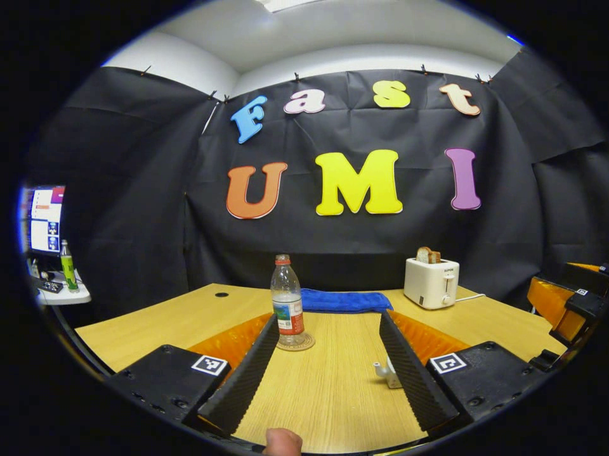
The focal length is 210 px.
For my depth test, please say which of the round coaster at pixel (299, 344) and the white toaster at pixel (432, 282) is the farther object.
the white toaster
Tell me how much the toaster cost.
The photo can't show what the toaster cost.
Find the real distance, not the image one, between the point at (481, 136) and the white toaster at pixel (432, 282). (Unit: millimetres)
approx. 799 mm
How far does the camera sit from the blue cloth at pixel (343, 301)? (Unit: millimetres)
approx. 572 mm
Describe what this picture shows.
A fisheye view past two black and orange gripper fingers shows a wooden table with a clear bottle on a round coaster, a blue cloth and a white toaster holding bread, in front of black curtains with colourful letters spelling "Fast UMI".
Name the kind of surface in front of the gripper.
A light wooden tabletop.
Quick one: depth of the point at (354, 260)? (Unit: millimetres)
approx. 695 mm
